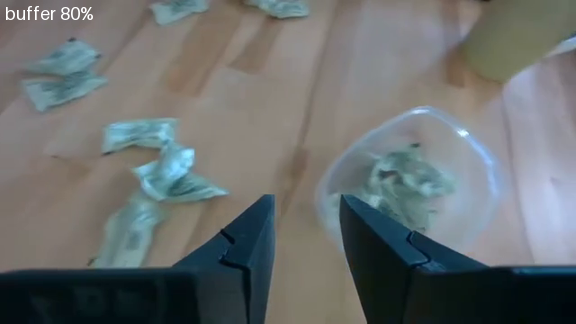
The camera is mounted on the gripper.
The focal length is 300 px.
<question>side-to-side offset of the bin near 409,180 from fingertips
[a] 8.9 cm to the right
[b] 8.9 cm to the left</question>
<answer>a</answer>
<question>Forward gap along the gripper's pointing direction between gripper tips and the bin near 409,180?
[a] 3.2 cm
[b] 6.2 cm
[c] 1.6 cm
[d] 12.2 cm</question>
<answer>d</answer>
